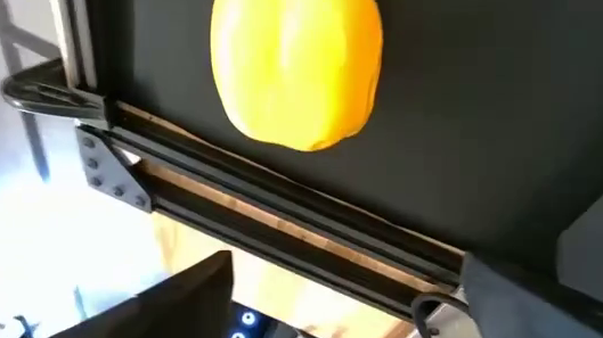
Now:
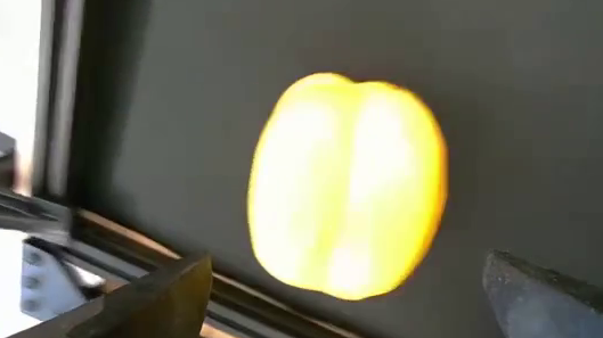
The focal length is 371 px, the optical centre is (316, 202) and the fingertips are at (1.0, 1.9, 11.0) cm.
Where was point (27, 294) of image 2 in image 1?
[91, 172]
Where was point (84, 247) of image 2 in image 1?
[122, 131]
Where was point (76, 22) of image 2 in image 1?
out of view
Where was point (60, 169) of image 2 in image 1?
[89, 61]
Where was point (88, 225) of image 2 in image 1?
[123, 114]
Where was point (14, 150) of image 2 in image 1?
[58, 54]
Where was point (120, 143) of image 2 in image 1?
[132, 35]
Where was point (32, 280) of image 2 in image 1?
[91, 161]
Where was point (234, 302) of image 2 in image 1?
[238, 172]
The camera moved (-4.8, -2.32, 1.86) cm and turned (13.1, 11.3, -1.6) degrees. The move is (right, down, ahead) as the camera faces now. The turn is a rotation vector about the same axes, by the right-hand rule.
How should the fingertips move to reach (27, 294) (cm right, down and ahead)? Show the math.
Same point in image 1: (91, 172)
Lens distortion: small
With the camera's turn undone = (91, 172) rotated by (-13.1, -11.3, 1.6) degrees = (-27, 251)
Shift in x = -27 - 27 = -54 px
Pixels from centre = -27 - 316 = -343 px
Depth = (focal length * move right - pixels from centre * move ahead) / shift = (371 * (-4.8) - (-343) * 1.86) / (-54) = (-1780.8 - (-637.98)) / (-54) = -1142.82 / (-54) = 21.2 cm
Right of the camera ≈ -16.8 cm
Down from the camera ≈ 5.3 cm
Offset = (right, down, depth) - fingertips = (-16.8, 5.3, 21.2) - (1.0, 1.9, 11.0) = (-17.8, 3.4, 10.2) cm
Between the fingers? no
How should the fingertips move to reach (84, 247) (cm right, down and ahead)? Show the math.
Same point in image 1: (122, 131)
Lens distortion: small
With the camera's turn undone = (122, 131) rotated by (-13.1, -11.3, 1.6) degrees = (23, 206)
Shift in x = 23 - 84 = -61 px
Pixels from centre = 23 - 316 = -293 px
Depth = (focal length * move right - pixels from centre * move ahead) / shift = (371 * (-4.8) - (-293) * 1.86) / (-61) = (-1780.8 - (-544.98)) / (-61) = -1235.82 / (-61) = 20.3 cm
Right of the camera = (x - centre x) * depth / focal length = (84 - 316) * 20.3 / 371 = -12.7 cm
Down from the camera = (y - centre y) * depth / focal length = (247 - 202) * 20.3 / 371 = 2.5 cm
Offset = (right, down, depth) - fingertips = (-12.7, 2.5, 20.3) - (1.0, 1.9, 11.0) = (-13.7, 0.6, 9.3) cm
Between the fingers? no
